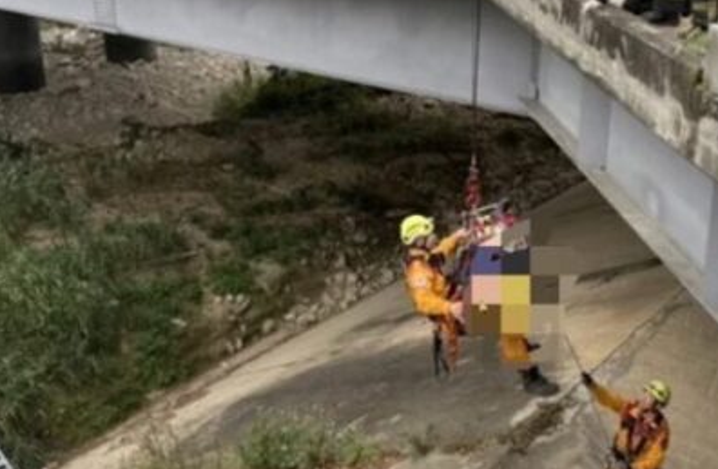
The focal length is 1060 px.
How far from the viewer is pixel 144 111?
2312 cm

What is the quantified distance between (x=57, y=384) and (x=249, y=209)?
16.6ft

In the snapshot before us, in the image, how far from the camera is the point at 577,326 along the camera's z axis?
10.4 metres

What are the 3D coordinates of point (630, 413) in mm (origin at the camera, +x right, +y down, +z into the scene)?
(1637, 1084, 6295)

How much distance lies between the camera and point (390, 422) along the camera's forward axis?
32.4ft

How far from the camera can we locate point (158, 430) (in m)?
11.4

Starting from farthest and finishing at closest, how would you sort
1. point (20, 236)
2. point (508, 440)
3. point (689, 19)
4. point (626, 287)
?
point (20, 236), point (626, 287), point (508, 440), point (689, 19)

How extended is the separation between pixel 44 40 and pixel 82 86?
214 inches

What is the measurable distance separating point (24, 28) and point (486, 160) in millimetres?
11416

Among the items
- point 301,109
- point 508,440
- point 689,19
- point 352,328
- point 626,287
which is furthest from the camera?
point 301,109

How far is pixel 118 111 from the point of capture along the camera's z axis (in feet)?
75.6

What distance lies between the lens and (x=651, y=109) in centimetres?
593

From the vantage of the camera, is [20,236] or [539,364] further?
[20,236]

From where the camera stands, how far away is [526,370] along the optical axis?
883cm

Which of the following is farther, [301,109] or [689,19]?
[301,109]

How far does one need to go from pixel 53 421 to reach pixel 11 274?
2.75 meters

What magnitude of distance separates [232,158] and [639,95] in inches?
549

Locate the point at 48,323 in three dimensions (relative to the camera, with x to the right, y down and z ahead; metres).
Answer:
(-3.92, 1.12, 13.63)

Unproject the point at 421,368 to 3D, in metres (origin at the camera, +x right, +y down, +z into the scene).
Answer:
(0.67, 1.42, 11.18)

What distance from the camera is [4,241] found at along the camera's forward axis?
15919 millimetres

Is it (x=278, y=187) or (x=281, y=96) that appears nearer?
(x=278, y=187)

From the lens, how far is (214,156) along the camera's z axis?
1962 cm

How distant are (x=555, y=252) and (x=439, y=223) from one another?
8.50 metres
